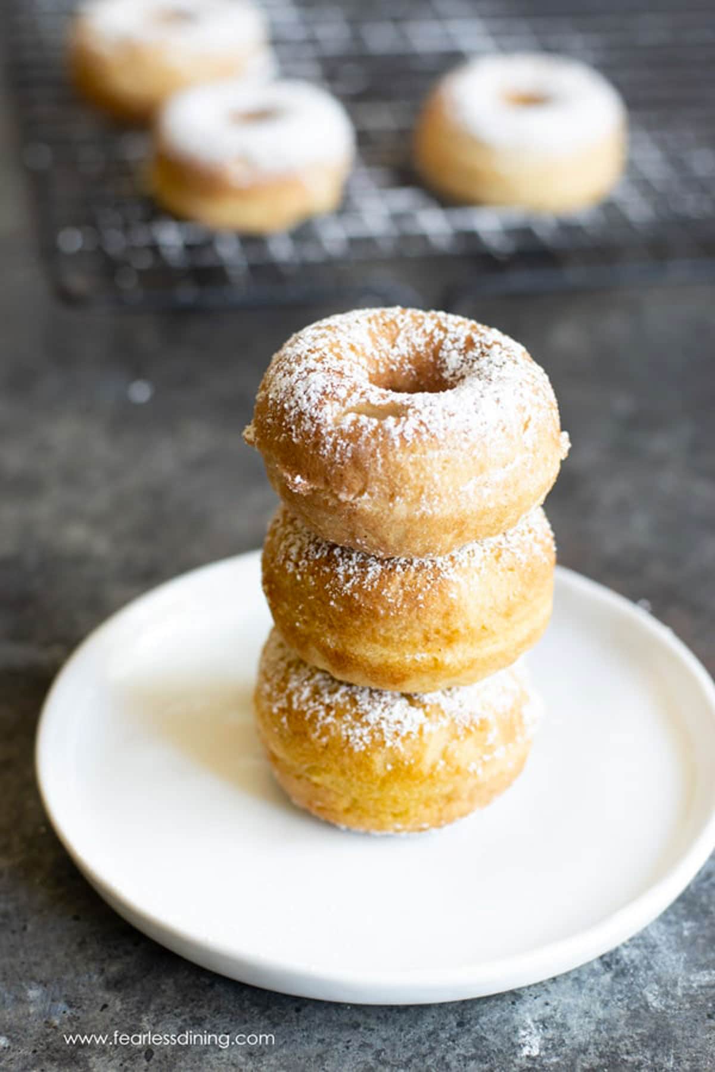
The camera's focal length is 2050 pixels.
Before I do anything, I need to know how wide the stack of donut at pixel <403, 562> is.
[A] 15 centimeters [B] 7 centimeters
[B]
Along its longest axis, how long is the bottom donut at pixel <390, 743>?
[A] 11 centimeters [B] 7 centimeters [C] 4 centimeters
[B]
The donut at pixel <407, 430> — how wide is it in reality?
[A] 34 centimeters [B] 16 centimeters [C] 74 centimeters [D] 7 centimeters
[D]
